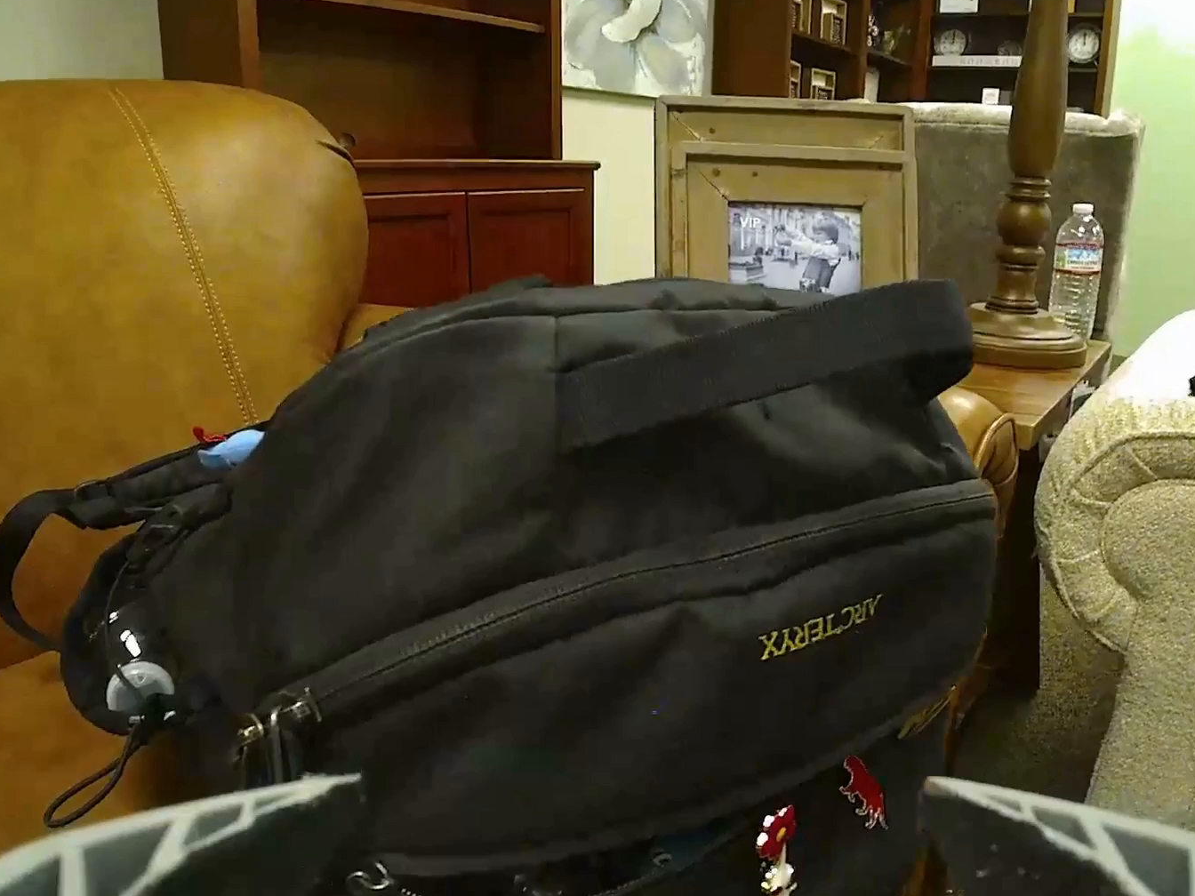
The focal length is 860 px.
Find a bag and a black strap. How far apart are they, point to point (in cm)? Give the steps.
Bag: pixel (617, 572), depth ~ 22.2 cm
Black strap: pixel (910, 326), depth ~ 22.6 cm
Difference in the image plane ~ 10.1 cm
Depth difference = 22.6 - 22.2 = 0.4 cm
Total distance = sqrt(difference in the image plane**2 + depth difference**2) = sqrt(10.1**2 + 0.4**2) = 10.1 cm
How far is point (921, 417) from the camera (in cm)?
29.1
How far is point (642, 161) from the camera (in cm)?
287.4
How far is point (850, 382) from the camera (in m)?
0.27
